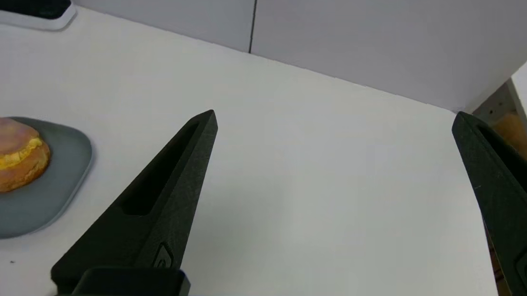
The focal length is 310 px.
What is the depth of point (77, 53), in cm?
46.5
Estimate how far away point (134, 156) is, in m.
0.392
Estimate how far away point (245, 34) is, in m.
0.515
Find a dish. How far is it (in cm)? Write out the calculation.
Pixel: (51, 191)
Opposite edges: (36, 230), (56, 123)
Span in pixels = √((56 - 36)² + (230 - 123)²) = 109 px
Physical span ≈ 12.7 cm
Distance from the camera = focal length · physical span / span in pixels = 310 · 12.7 / 109 = 36.1 cm
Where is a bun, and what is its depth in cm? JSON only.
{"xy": [17, 155], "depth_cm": 31.6}
